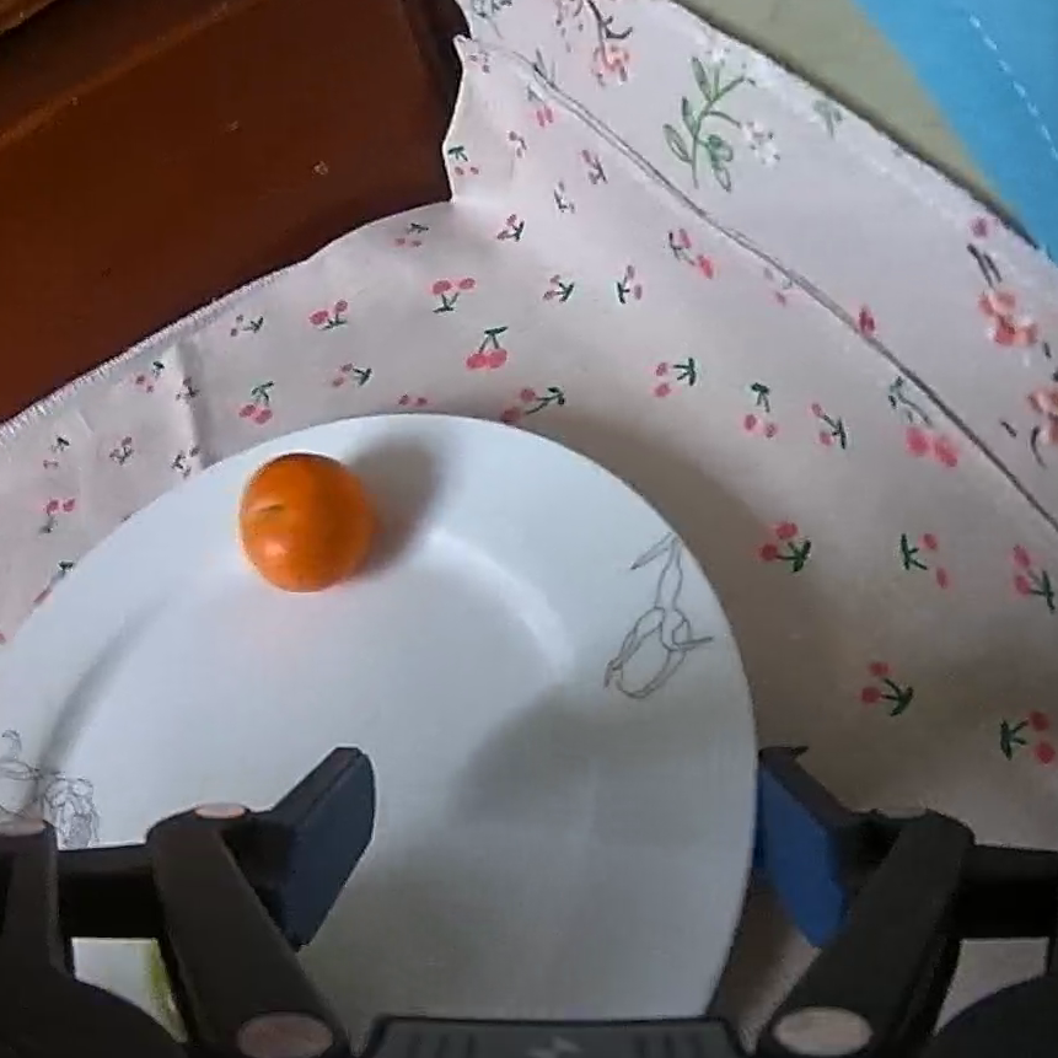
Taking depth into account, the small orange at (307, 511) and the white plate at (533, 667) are 6.6 cm apart.
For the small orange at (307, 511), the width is 3.3 cm.
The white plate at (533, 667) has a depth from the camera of 18.8 cm.
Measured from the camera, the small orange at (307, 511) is 20.8 cm away.
